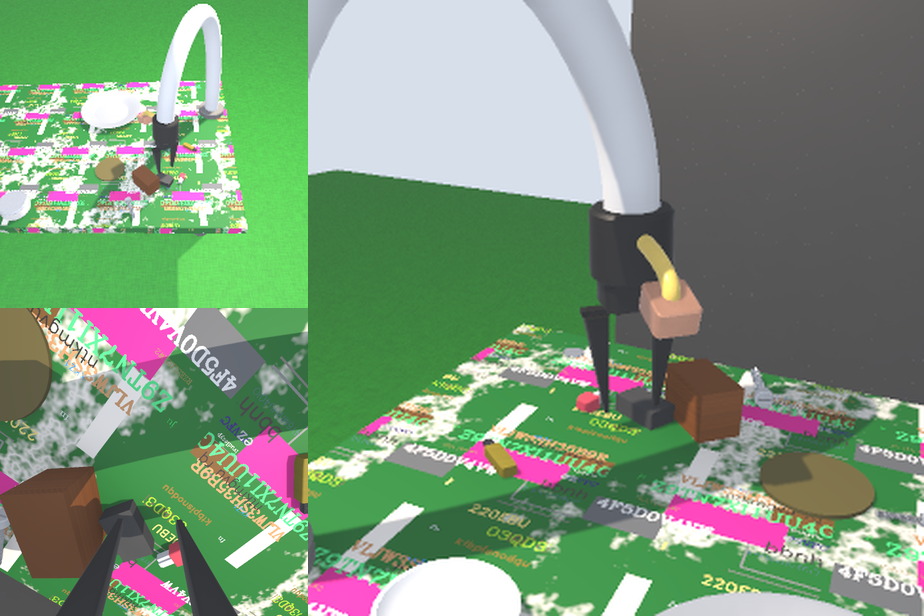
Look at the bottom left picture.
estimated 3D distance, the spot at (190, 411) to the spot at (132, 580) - 0.192 m.
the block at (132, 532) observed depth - 0.153 m.
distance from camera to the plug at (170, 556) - 0.164 m.
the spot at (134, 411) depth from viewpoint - 0.138 m.
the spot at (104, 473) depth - 0.156 m.
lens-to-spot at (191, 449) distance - 0.145 m.
